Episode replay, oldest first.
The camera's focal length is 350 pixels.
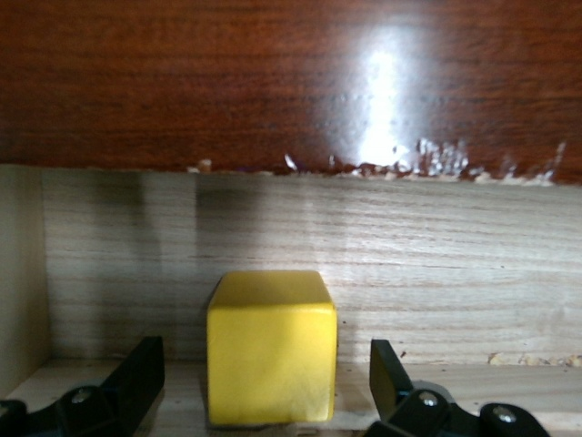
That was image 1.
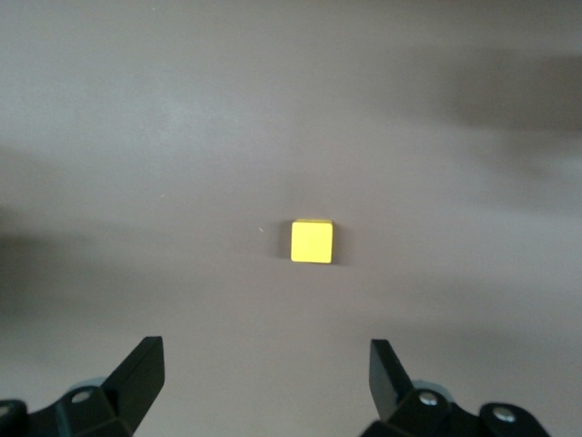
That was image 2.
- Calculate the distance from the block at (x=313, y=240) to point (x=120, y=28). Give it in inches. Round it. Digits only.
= 16
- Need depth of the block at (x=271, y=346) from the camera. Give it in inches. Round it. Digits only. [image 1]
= 5
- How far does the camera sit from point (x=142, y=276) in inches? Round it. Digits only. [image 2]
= 20
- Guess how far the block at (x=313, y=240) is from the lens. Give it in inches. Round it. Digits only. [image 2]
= 17
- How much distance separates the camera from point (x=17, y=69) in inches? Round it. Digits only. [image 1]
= 3
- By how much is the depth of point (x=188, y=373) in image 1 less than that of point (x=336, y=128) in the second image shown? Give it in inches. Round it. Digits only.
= 12
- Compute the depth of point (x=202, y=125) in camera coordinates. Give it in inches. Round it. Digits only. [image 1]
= 3
